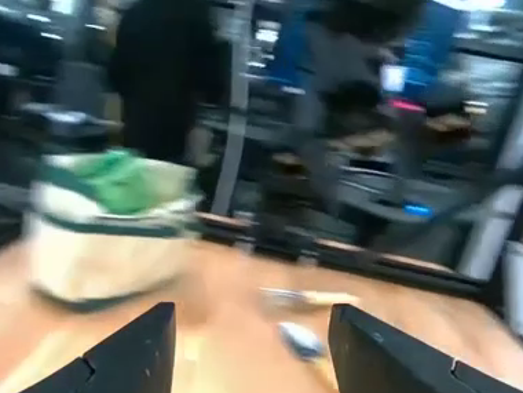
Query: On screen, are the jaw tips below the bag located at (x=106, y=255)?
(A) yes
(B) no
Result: A
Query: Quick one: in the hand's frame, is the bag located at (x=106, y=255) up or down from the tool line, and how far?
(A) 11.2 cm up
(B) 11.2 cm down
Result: B
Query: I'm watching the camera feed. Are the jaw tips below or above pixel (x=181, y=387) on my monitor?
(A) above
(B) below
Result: A
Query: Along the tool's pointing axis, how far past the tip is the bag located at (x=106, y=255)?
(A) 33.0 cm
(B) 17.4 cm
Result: A
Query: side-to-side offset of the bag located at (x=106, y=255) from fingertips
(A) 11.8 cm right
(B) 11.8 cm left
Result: B
